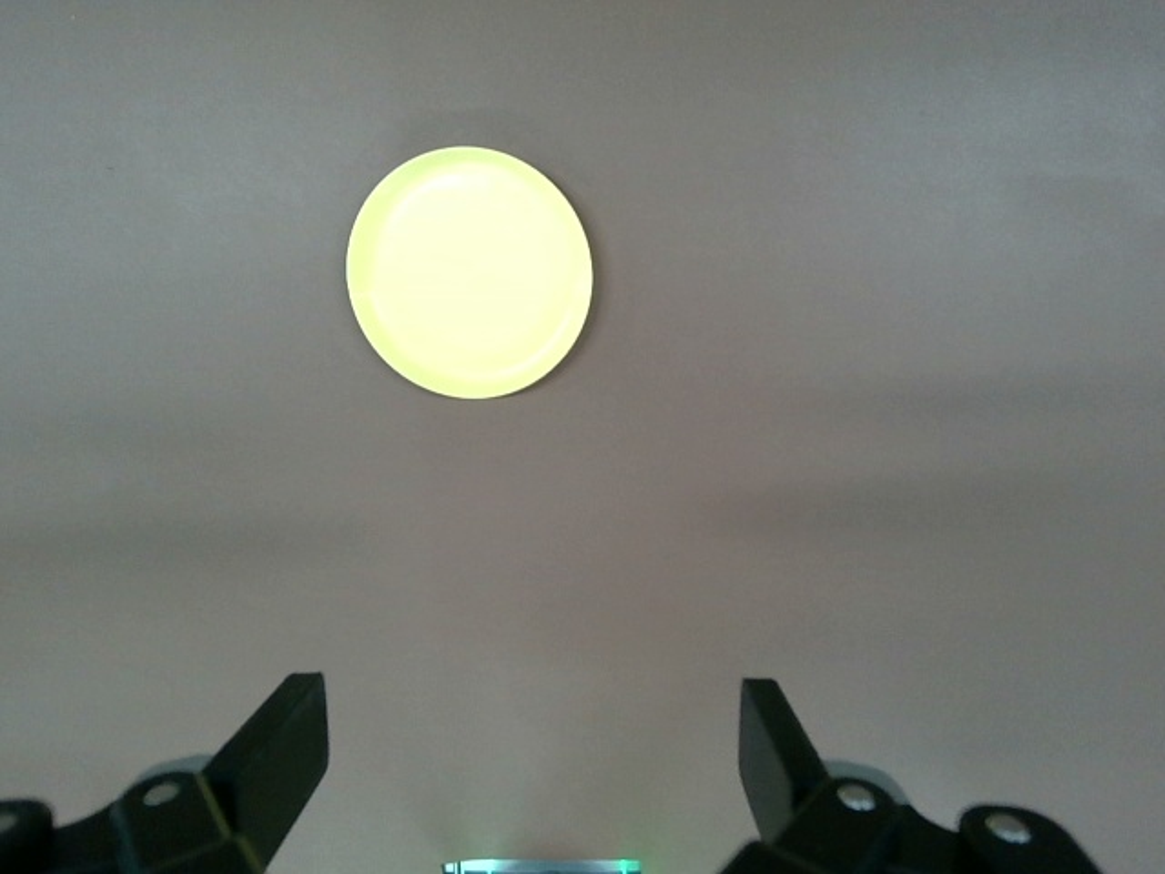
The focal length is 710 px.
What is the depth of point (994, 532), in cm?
59.3
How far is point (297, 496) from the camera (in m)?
0.593
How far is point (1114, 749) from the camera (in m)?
0.645
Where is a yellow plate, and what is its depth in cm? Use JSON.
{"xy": [466, 246], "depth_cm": 53.5}
